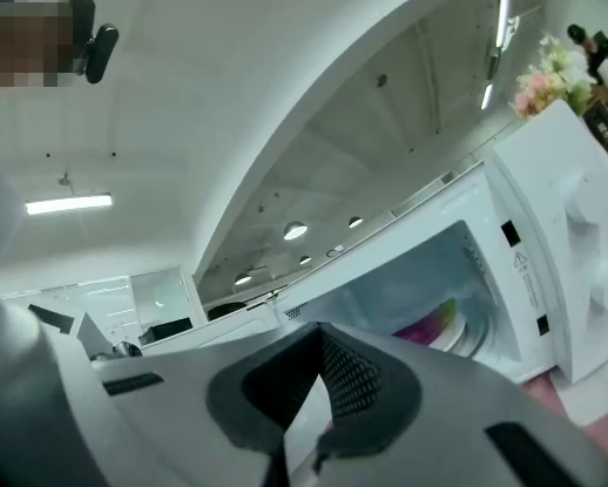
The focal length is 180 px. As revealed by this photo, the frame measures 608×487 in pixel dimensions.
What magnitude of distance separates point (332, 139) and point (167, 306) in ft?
14.438

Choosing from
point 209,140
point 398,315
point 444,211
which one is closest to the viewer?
point 444,211

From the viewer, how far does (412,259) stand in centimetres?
37.4

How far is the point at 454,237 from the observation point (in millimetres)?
303

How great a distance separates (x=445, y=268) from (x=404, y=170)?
5683mm

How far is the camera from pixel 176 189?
2.617m

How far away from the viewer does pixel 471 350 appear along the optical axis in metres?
0.160

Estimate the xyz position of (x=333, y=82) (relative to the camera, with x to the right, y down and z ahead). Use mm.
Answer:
(190, -1174, 1009)

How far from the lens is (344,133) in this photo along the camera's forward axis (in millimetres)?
3059

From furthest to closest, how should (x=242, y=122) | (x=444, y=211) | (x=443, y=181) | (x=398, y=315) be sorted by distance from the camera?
(x=443, y=181) > (x=242, y=122) > (x=398, y=315) > (x=444, y=211)

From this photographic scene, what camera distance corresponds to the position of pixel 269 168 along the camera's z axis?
1.633 m

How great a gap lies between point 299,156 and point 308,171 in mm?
546

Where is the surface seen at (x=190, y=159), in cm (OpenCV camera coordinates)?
(-169.2, -122.2, 227.2)

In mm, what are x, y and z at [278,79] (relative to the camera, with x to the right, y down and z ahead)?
(-251, -1398, 1190)

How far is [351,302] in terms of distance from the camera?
1.489 feet

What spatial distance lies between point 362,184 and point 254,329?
546.3cm

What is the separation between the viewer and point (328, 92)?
1074 millimetres

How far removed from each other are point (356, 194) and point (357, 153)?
170.1 cm

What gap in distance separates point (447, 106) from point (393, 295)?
17.781 feet

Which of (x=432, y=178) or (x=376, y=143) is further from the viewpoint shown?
(x=432, y=178)

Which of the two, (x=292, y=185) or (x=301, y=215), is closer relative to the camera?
(x=292, y=185)

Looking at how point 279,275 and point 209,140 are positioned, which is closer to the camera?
point 209,140

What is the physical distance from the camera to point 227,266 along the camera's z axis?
17.385ft
